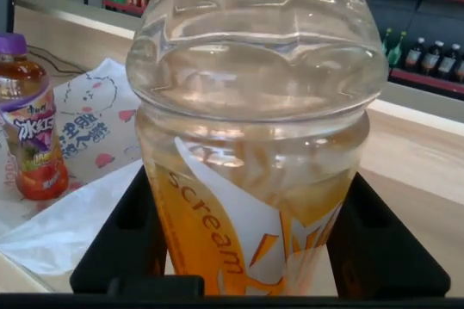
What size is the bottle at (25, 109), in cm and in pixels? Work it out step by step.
Real size: about 20.1 cm
Edges: (3, 34), (53, 198)
Size in the image = sqrt((53 - 3)^2 + (198 - 34)^2) = 171 px
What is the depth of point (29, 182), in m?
0.344
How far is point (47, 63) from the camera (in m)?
0.806
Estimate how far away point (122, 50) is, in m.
0.721
